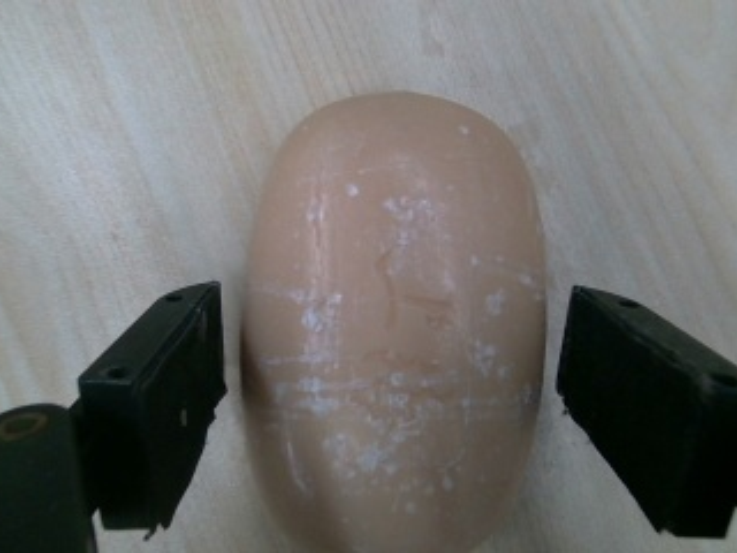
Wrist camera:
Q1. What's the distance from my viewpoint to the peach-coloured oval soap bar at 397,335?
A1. I'd estimate 8.7 centimeters.

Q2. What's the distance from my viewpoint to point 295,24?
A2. I'd estimate 11.1 centimeters.

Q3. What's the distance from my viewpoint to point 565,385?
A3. I'd estimate 9.4 centimeters.

